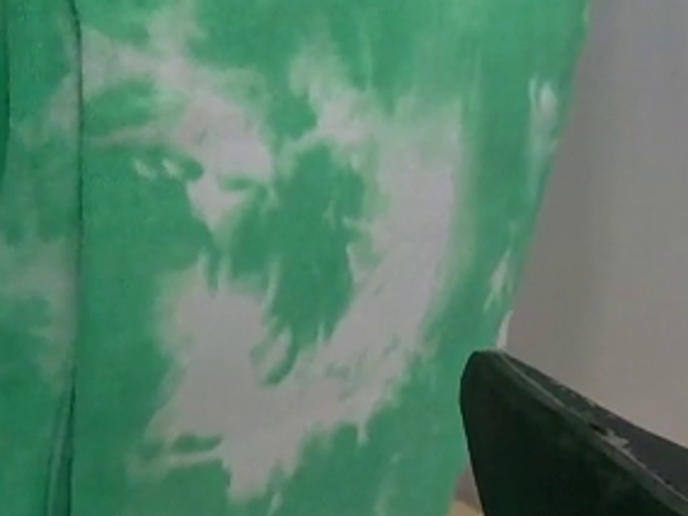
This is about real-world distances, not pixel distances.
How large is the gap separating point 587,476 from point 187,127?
0.09 m

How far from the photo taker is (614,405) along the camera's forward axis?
46.4cm

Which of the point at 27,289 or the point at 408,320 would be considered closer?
the point at 27,289

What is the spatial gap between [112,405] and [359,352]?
0.07 m

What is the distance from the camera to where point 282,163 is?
0.18m

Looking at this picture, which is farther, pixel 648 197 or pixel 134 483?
pixel 648 197

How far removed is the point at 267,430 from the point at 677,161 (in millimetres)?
242

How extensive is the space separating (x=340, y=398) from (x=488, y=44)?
0.302 feet

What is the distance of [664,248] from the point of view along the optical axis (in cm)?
41.3

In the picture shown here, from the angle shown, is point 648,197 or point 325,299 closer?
point 325,299

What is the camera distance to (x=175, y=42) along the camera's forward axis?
0.16 meters

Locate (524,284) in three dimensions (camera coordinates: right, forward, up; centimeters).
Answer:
(8.2, 45.6, -1.2)

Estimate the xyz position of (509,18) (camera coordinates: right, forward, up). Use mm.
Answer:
(40, 242, 59)

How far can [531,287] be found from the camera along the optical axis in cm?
45.5

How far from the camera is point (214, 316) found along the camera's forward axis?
0.599 ft

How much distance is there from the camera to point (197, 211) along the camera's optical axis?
0.557 feet

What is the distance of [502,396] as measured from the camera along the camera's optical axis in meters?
0.14

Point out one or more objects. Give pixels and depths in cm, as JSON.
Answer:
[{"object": "trousers", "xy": [231, 270], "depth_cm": 18.1}]
